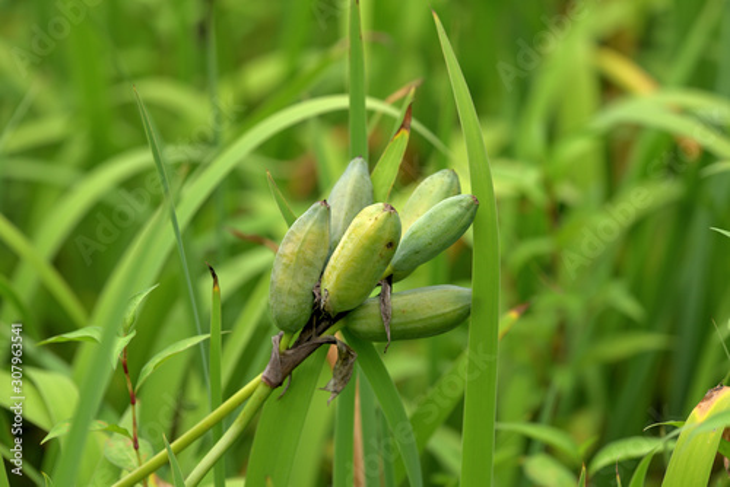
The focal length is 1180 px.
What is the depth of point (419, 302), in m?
0.42
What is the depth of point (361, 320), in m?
0.42
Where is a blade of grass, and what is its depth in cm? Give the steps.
Location: (175, 226)
Edges: (135, 89), (208, 387)
Size in pixels = √((208 - 135)² + (387 - 89)²) = 307 px
Physical size ≈ 12.1 cm
Depth = focal length · physical size / size in pixels = 1180 · 12.1 / 307 = 46.5 cm
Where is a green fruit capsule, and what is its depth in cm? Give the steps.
Location: (300, 267)
Edges: (282, 328), (319, 201)
Size in pixels = √((319 - 282)² + (328 - 201)²) = 132 px
Physical size ≈ 4.7 cm
Depth = focal length · physical size / size in pixels = 1180 · 4.7 / 132 = 42.0 cm
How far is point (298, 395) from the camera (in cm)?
44.5
